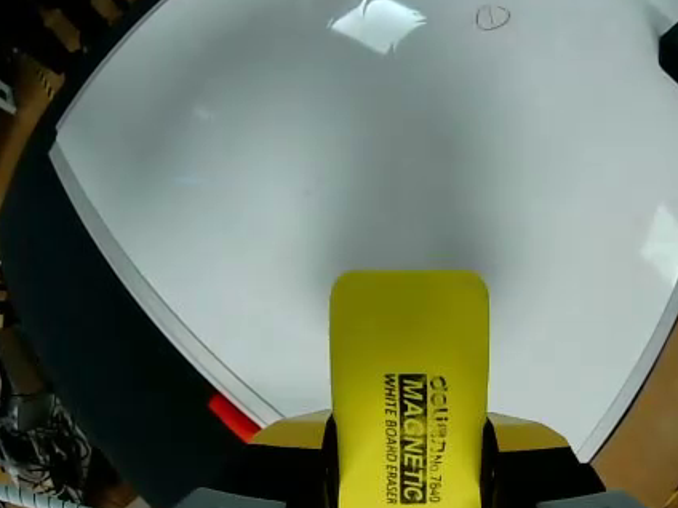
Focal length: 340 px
<question>Please compute the straight-line distance between the eraser at column 410, row 392 and the surface at column 568, row 194.</question>
<answer>Approx. 18.1 centimetres</answer>
<question>For this image, determine the depth of the eraser at column 410, row 392.</question>
<answer>Approx. 9.4 centimetres</answer>
<question>Camera distance of the surface at column 464, row 125?</question>
<answer>Approx. 20.1 centimetres</answer>
<question>Distance from the surface at column 618, row 478 to the surface at column 645, row 288?</question>
<answer>Approx. 16.6 centimetres</answer>
<question>Please determine how far apart the surface at column 445, row 468 and the surface at column 464, row 125 are.</question>
<answer>Approx. 19.9 centimetres</answer>
<question>Work out how far the surface at column 445, row 468 is from the camera's viewpoint.</question>
<answer>Approx. 8.4 centimetres</answer>
